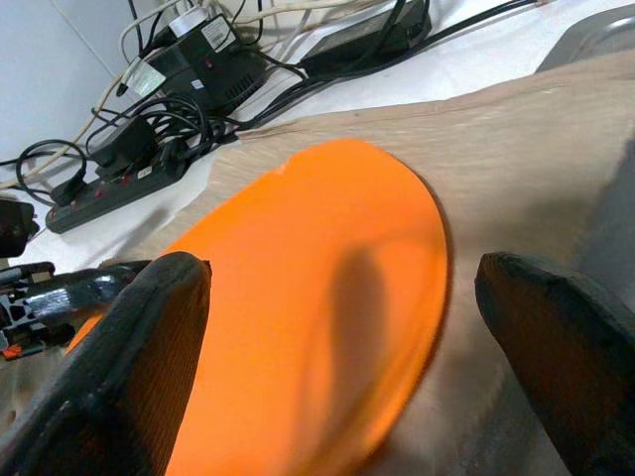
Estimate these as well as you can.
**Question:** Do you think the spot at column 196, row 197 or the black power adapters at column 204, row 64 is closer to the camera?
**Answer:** The spot at column 196, row 197.

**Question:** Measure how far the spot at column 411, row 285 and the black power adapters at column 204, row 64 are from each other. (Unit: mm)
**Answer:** About 484 millimeters.

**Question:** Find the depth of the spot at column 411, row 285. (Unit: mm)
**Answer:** About 140 millimeters.

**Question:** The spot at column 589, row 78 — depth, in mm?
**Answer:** About 193 millimeters.

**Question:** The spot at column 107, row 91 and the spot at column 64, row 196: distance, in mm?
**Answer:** About 184 millimeters.

